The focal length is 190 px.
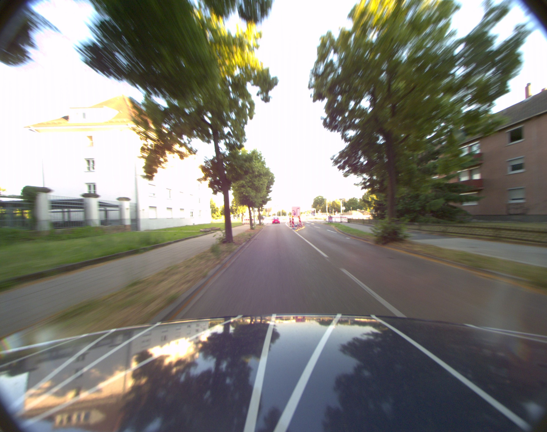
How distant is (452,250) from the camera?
7.73 m

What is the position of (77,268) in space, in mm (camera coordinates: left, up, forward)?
(5911, -1516, 5769)

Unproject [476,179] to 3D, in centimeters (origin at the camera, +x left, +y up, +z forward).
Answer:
(-2577, 493, 2451)

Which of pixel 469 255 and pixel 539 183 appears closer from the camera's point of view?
pixel 469 255

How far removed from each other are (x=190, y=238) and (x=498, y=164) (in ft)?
97.4

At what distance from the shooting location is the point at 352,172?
9889 millimetres

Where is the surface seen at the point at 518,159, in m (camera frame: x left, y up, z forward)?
(-22.34, 5.33, 17.56)

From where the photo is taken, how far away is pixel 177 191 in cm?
2965

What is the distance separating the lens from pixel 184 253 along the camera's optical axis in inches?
346

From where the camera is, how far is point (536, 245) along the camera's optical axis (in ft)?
23.6

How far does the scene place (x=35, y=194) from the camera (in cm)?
1198

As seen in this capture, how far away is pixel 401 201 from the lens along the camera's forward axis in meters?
19.9

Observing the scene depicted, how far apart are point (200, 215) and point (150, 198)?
15621 mm

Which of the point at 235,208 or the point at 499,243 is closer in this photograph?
the point at 499,243

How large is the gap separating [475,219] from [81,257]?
3318 cm

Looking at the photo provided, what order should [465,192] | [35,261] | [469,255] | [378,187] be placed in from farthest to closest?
[465,192] > [378,187] > [469,255] > [35,261]

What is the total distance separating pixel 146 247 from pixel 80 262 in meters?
3.15

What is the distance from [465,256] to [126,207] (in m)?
25.0

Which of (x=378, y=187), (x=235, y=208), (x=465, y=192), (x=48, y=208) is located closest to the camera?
(x=378, y=187)

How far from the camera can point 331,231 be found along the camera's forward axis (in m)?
18.8

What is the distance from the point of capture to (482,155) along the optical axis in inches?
805

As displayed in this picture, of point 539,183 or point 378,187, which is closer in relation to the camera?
point 378,187

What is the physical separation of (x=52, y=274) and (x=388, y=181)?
42.2ft
